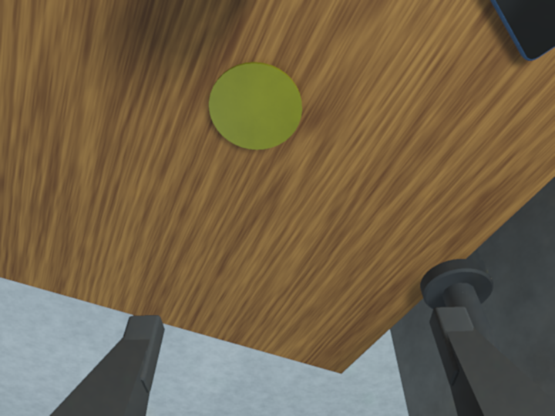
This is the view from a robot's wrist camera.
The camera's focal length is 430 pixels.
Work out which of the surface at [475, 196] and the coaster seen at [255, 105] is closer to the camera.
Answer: the coaster seen at [255, 105]
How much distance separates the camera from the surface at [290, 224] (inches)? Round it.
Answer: 21 in
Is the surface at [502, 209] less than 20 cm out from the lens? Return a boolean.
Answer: false
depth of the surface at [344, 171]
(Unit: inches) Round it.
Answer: 19 in
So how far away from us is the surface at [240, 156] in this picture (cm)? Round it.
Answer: 46 cm
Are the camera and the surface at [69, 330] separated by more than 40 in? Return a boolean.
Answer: true
